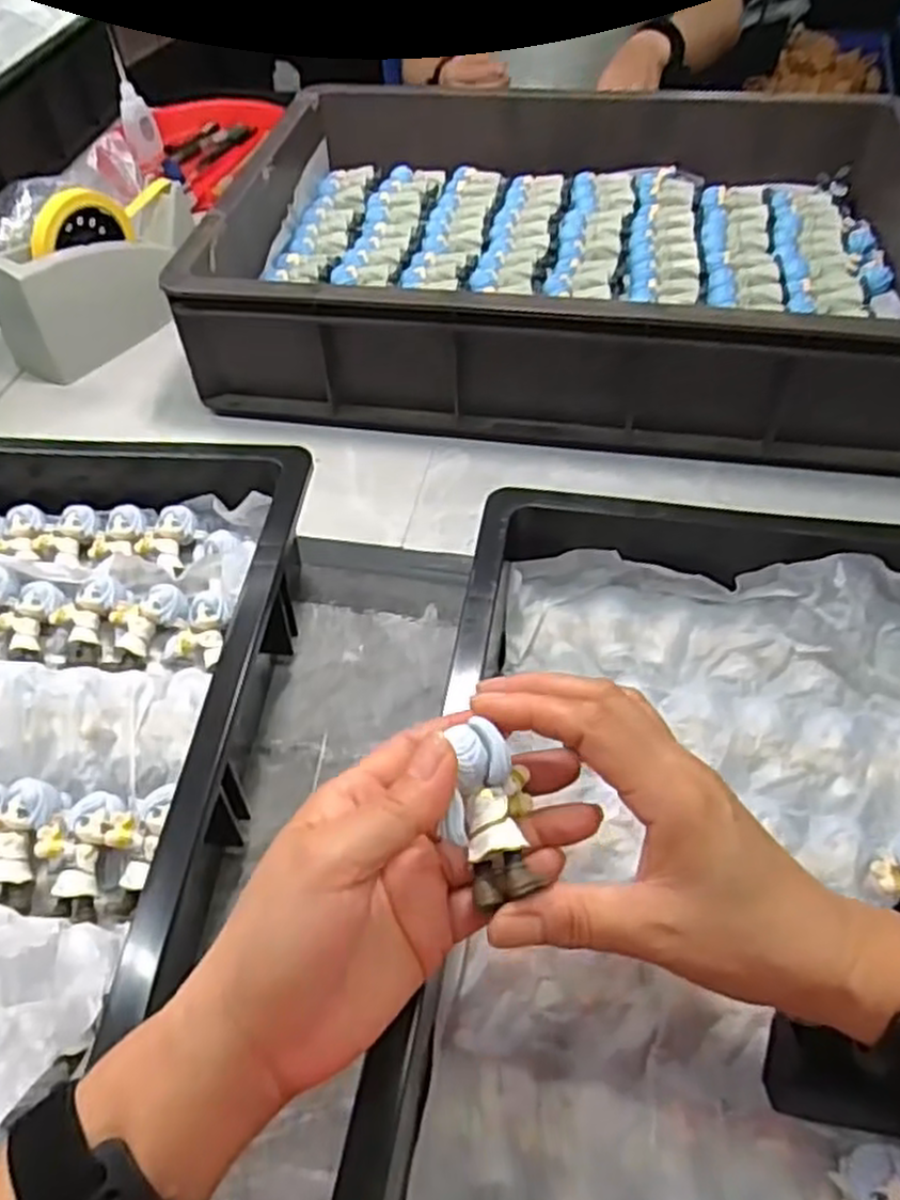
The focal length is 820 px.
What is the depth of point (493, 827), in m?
0.27
